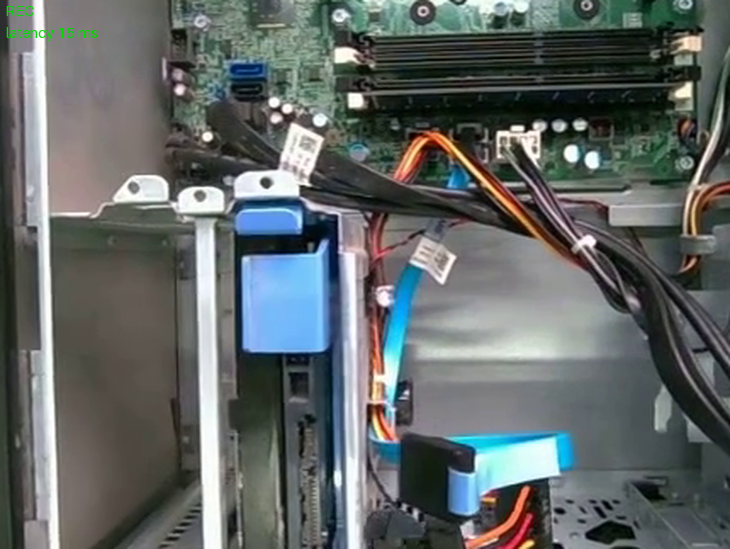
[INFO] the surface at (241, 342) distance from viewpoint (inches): 7.2
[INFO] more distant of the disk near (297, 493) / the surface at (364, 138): surface at (364, 138)
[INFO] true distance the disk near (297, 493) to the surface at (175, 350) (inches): 6.6
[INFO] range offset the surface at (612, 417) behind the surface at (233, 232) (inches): 5.5
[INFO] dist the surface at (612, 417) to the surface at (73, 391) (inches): 9.6
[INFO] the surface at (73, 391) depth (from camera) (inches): 9.0
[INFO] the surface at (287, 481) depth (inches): 7.3
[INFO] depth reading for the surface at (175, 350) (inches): 13.1
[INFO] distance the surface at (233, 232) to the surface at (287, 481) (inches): 2.8
